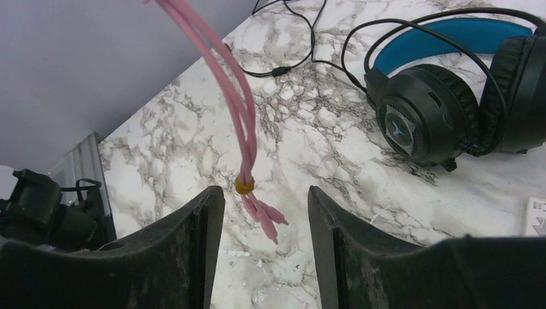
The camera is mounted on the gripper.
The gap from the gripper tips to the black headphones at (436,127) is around 175mm.
